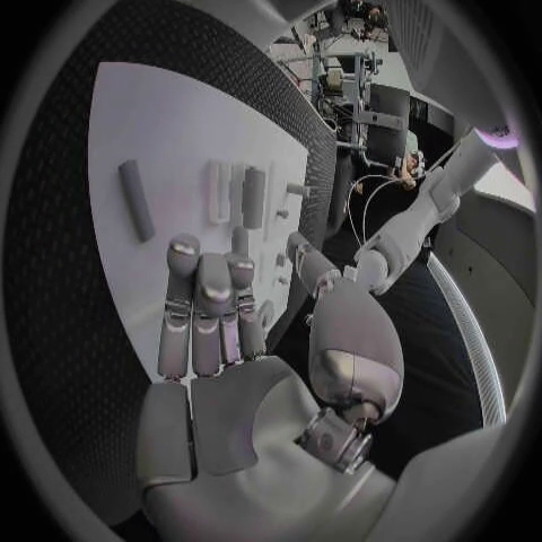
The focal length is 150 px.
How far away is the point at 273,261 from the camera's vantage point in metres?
0.320

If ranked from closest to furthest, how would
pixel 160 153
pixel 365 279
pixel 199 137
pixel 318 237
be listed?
pixel 160 153, pixel 199 137, pixel 365 279, pixel 318 237

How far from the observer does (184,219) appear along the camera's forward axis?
137mm

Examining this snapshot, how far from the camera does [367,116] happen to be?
0.726 metres

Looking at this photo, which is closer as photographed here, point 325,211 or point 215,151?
point 215,151

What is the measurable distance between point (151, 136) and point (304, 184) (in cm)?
34.2

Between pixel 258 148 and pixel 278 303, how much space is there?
1.001ft

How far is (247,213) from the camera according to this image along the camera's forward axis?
0.186 metres

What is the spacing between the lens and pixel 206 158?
0.136 meters

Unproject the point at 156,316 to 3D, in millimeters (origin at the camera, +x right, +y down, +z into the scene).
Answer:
(-120, 41, 133)

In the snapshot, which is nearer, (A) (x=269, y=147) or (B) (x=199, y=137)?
(B) (x=199, y=137)

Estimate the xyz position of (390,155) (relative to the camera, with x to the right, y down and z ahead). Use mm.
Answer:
(862, -650, 758)

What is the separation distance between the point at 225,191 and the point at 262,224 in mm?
93

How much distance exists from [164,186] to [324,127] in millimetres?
491

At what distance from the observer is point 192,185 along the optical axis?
0.438ft

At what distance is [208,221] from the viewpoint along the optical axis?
16.3 cm

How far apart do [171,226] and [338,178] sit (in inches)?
55.32

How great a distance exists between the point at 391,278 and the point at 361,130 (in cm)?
114.0

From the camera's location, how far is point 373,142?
31.24 inches

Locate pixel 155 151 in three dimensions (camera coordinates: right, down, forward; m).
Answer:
(-0.096, -0.080, 0.092)

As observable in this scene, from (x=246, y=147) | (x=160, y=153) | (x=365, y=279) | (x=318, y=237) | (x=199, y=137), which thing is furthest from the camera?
(x=318, y=237)

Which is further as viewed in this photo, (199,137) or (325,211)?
(325,211)

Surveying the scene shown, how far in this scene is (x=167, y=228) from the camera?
12.4 centimetres
